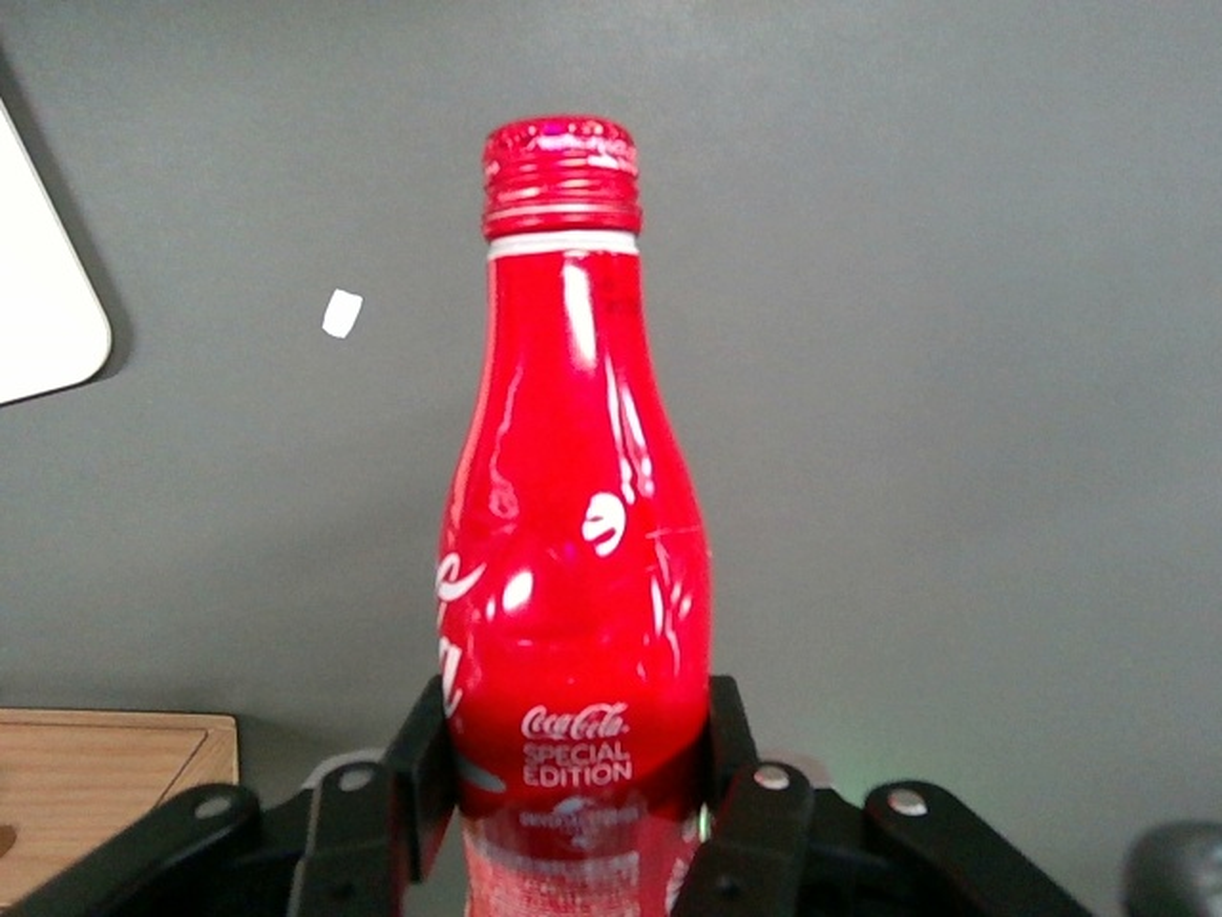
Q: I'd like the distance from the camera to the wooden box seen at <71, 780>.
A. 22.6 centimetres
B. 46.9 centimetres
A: B.
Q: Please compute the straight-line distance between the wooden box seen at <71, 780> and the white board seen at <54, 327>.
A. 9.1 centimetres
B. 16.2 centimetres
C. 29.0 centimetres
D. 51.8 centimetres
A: C.
